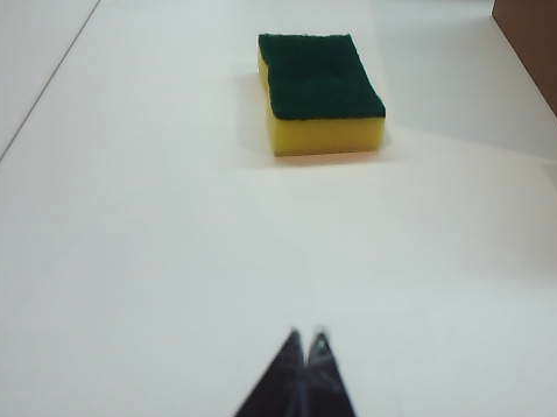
<question>Width across the sponge at (322, 93), please.</question>
<answer>Approximately 7.0 centimetres.</answer>
